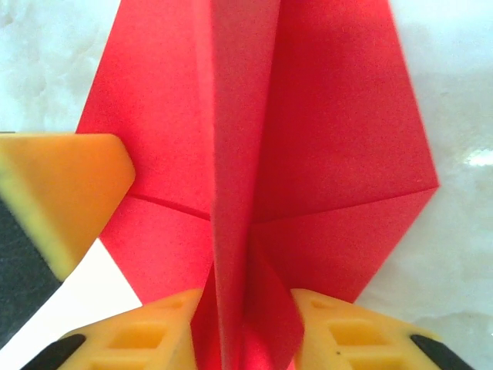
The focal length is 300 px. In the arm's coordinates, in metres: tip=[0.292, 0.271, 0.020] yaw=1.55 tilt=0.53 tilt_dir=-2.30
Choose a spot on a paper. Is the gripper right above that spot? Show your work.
Paper: at (264, 117)
Where the gripper would land: (248, 302)
Error right in the image ≈ 0.003 m
Error up in the image ≈ 0.057 m
Image right, in the arm's axes = (cos(yaw), sin(yaw)) = (cos(1.55), sin(1.55)) = (0.021, 1.000)
Image up, in the arm's axes = (-sin(yaw), cos(yaw)) = (-1.000, 0.021)
Move = error right · image right + error up · image up = 0.003 · (0.021, 1.000) + 0.057 · (-1.000, 0.021) = (-0.057, 0.004) m
New position = tip + move = (0.292, 0.271) + (-0.057, 0.004) = (0.235, 0.275) m
Distance to move = √((-0.057)² + 0.004²) = 0.057 m
Lined up (within 0.02 m)? 0.057 ≥ 0.02, so no
